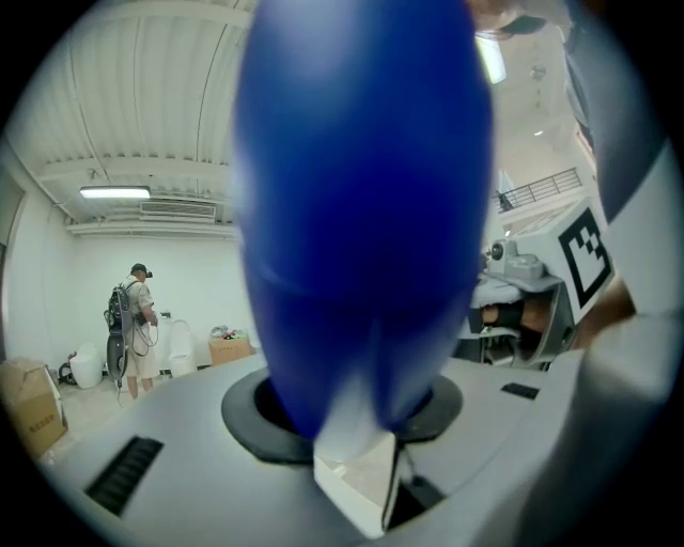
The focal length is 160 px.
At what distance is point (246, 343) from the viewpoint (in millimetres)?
2006

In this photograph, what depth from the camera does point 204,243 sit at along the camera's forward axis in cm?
246.8

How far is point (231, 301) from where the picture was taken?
261.8cm

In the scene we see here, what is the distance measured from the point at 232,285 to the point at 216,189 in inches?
66.79

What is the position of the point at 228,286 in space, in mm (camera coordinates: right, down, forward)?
(-2046, 318, 2634)

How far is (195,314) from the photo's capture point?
2.163 meters

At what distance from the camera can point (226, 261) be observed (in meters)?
2.686

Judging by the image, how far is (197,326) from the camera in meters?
2.140

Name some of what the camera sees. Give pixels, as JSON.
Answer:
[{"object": "bottle", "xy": [363, 213]}]

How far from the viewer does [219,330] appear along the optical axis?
2.219 meters

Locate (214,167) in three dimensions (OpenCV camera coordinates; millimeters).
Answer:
(-1476, -1220, 1431)

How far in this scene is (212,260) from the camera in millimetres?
2521
